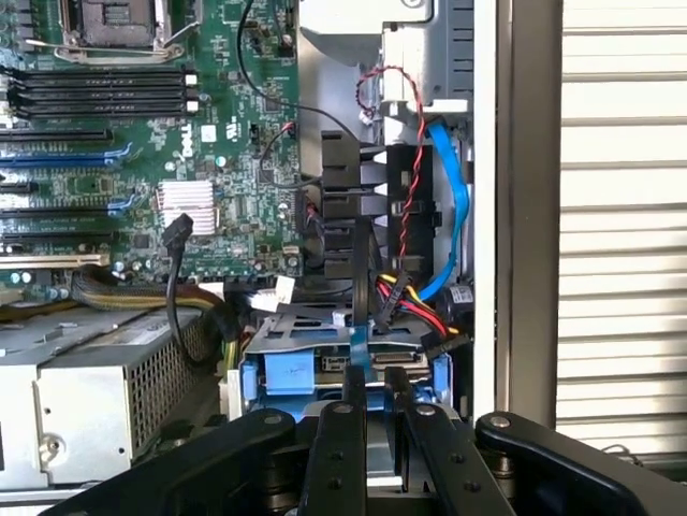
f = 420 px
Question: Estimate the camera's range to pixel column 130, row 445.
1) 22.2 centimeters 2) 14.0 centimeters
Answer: 1)

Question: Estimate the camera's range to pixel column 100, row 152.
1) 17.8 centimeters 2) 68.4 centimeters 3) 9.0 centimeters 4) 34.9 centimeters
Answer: 4)

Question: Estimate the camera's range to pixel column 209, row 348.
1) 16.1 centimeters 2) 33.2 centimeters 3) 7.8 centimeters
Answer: 2)

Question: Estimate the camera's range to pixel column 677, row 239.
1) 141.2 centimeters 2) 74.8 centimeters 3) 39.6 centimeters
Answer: 3)

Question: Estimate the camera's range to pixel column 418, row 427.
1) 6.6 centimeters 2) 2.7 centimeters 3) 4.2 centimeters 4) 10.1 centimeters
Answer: 4)

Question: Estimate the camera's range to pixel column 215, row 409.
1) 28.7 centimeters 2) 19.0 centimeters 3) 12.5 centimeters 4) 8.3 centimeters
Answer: 1)

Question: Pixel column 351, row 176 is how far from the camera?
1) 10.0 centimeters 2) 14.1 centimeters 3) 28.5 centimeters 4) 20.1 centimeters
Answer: 3)

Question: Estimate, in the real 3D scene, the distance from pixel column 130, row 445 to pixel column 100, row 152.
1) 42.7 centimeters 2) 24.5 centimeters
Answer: 2)

